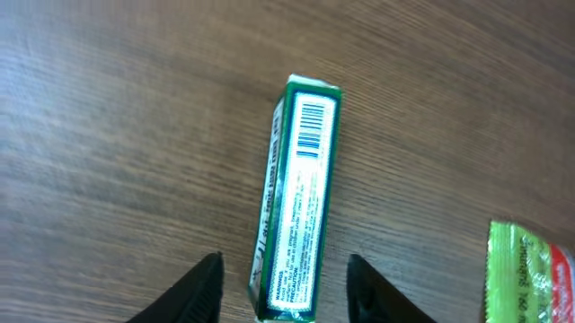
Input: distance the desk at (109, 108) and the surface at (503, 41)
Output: Around 24.9 cm
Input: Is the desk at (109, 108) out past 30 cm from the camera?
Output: No
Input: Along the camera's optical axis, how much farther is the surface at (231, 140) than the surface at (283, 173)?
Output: Around 3.9 cm
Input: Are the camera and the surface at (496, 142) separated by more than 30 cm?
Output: No
